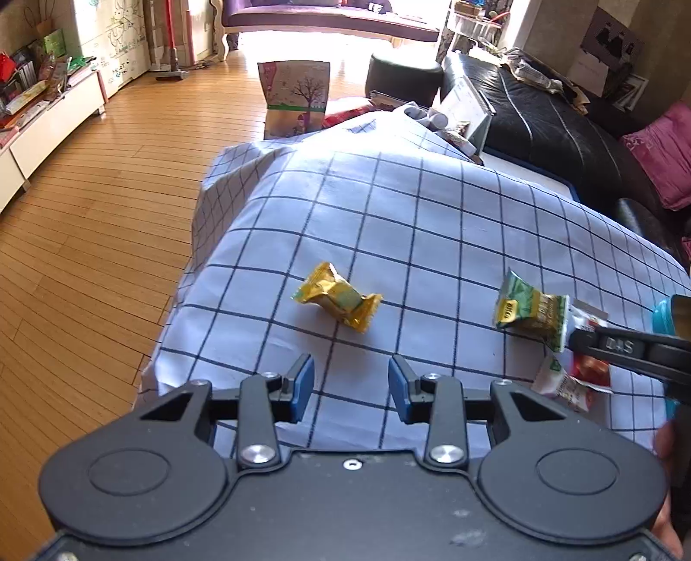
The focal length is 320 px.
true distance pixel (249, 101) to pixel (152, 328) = 1.346 meters.
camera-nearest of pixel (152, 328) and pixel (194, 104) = Pixel (152, 328).
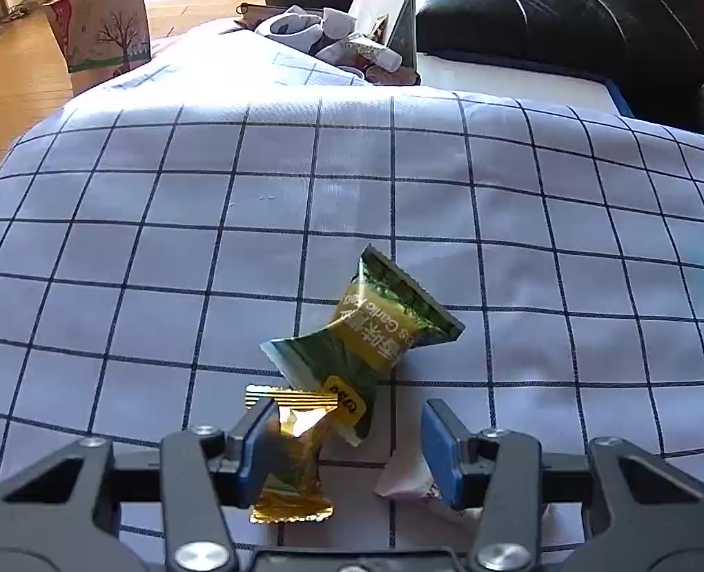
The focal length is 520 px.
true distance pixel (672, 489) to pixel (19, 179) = 0.331 meters.
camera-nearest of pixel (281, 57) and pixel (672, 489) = Pixel (672, 489).
